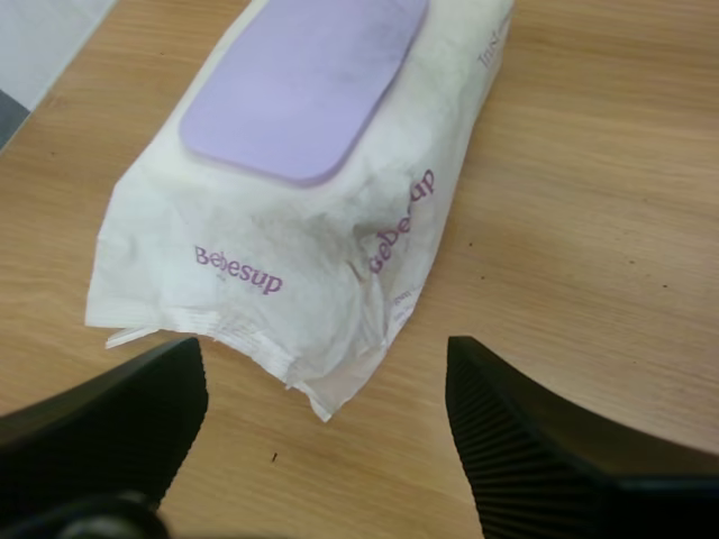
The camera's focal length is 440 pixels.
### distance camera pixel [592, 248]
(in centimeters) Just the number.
21

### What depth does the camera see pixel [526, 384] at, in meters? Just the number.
0.08

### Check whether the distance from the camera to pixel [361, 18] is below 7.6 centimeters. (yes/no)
No

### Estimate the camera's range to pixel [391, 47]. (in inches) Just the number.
6

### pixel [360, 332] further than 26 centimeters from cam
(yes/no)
No

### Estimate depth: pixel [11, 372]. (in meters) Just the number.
0.21

